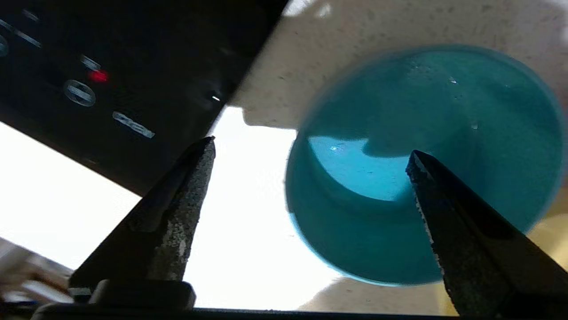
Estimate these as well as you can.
Compute the depth of point (x=494, y=90) in camera coordinates. -> 13.2 cm
Tell me if point (x=53, y=195) is beyond 30 cm from the camera. -> no
i need the depth for point (x=436, y=184) -> 10.4 cm
Along the viewing direction, how far away is point (x=59, y=121)? -> 16.6 cm
how far away is point (x=436, y=184) from point (x=494, y=90) -> 6.5 cm
Please tell me the depth of point (x=289, y=235) as seen from the camera. -> 20.6 cm
